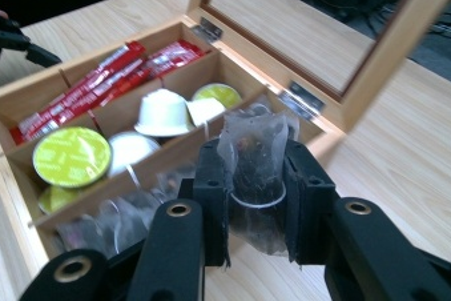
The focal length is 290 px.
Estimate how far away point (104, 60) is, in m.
0.289
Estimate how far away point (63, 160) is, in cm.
21.6
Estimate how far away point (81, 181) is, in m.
0.212
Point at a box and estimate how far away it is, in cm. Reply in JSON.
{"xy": [244, 63], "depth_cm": 28.0}
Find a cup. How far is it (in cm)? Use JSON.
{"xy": [164, 115], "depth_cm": 24.8}
